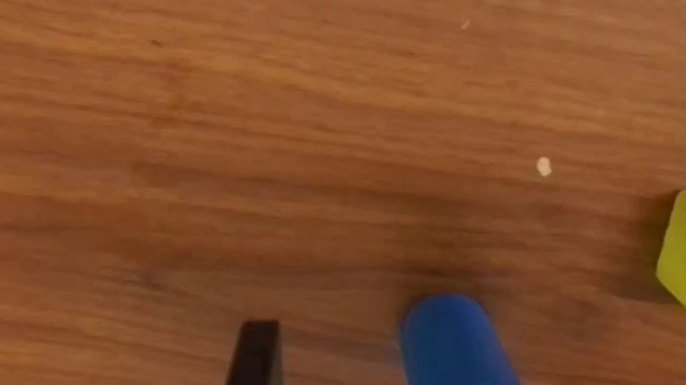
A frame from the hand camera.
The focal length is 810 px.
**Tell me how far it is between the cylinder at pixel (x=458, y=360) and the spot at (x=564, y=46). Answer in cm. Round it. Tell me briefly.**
Looks like 10cm.

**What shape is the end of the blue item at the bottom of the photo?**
Its visible end is rounded.

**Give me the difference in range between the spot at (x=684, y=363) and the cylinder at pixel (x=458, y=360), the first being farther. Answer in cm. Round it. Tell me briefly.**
Approximately 5cm.

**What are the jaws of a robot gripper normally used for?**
Grasping and holding objects

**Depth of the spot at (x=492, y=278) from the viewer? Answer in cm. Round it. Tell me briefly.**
It's 25cm away.

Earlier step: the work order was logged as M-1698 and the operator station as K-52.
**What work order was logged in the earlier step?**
M-1698

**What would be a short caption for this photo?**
Wrist camera view of a wooden surface

